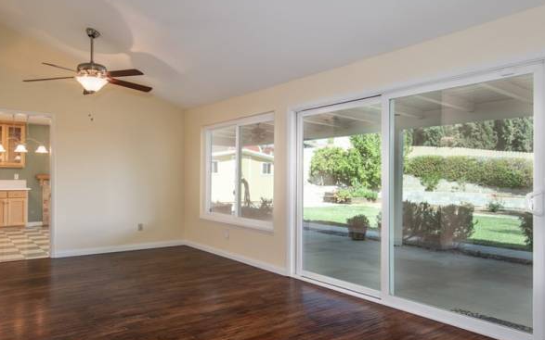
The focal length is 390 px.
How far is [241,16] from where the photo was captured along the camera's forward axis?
3860 millimetres

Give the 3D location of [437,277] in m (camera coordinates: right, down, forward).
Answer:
(1.50, 0.99, 3.66)

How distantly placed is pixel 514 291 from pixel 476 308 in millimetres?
326

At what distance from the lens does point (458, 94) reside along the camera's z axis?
3.54 meters

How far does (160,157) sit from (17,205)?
14.8 ft

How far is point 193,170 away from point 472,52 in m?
4.89

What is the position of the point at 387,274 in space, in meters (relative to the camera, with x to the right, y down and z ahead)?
(1.13, 1.04, 3.92)

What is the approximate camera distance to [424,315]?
3588 mm

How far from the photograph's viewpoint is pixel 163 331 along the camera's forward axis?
10.1 feet

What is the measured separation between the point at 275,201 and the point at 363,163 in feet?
4.60

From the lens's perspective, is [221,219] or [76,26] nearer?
[76,26]

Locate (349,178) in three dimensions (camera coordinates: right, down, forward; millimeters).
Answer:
(872, 99, 4529)

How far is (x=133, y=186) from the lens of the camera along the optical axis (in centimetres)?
664

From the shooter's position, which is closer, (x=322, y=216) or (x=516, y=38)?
(x=516, y=38)

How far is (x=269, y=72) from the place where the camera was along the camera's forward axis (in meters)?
4.93

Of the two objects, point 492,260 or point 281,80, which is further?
point 281,80

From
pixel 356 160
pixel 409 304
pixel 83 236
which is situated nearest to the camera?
pixel 409 304

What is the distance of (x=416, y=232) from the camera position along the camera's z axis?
3.80 metres

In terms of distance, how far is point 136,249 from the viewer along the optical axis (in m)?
6.59

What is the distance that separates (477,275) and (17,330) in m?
3.85

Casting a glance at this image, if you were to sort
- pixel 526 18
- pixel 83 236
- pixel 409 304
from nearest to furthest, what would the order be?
pixel 526 18, pixel 409 304, pixel 83 236

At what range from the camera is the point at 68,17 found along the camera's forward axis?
14.9 feet

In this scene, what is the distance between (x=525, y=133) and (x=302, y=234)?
267 cm
